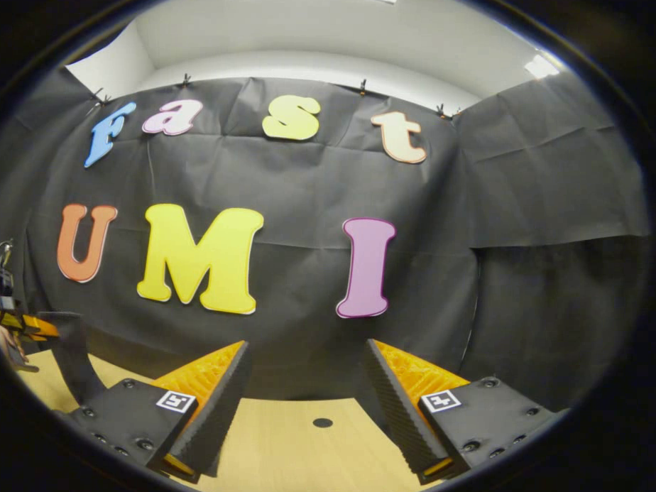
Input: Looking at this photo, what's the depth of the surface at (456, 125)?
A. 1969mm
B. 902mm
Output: B
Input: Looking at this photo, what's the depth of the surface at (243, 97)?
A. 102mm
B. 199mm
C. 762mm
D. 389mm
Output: C
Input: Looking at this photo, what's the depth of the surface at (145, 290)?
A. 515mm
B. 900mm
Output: A
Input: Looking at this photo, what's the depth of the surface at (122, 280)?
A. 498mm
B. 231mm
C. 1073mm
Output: A
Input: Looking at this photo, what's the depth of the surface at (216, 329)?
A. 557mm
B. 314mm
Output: A
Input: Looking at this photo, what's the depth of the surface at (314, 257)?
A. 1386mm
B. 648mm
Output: B
